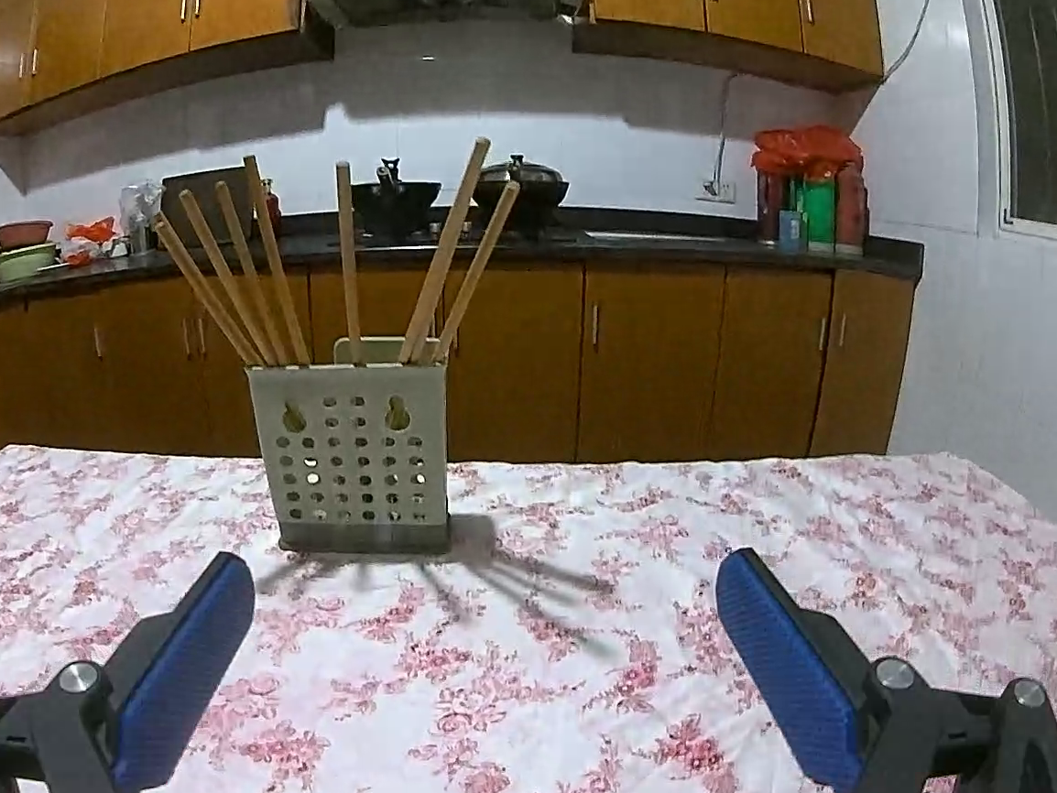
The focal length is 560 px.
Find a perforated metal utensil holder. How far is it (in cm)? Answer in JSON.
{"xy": [350, 439], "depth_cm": 36.6}
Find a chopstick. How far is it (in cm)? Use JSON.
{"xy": [441, 261], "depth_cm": 30.3}
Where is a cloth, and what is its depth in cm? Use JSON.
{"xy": [513, 757], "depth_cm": 23.1}
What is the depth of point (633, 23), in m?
1.438
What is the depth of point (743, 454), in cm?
167.2
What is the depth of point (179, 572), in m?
0.356
